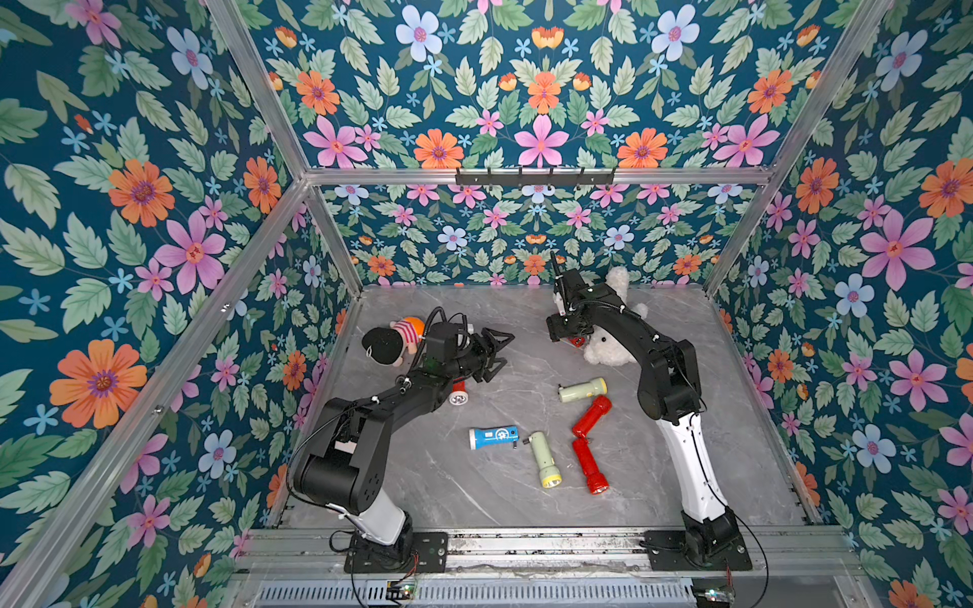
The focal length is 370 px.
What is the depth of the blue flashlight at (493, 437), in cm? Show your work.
Actual span: about 11.9 cm
Edges: (468, 437), (518, 437)
Span in pixels = 518 - 468 = 50 px
Depth = focal length * actual span / span in pixels = 370 * 11.9 / 50 = 88.1 cm
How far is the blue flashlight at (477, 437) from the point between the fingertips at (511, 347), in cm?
22.3
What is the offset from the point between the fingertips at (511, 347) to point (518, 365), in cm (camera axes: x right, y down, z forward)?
2.0, 6.0, 15.2
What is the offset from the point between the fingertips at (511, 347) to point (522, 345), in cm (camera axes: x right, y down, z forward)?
3.2, 0.6, 19.3
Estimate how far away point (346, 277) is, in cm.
120.2
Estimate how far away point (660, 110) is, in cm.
83.8
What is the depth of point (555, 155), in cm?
92.5
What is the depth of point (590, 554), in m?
0.761
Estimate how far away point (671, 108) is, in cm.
83.3
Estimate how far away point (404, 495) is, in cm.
82.7
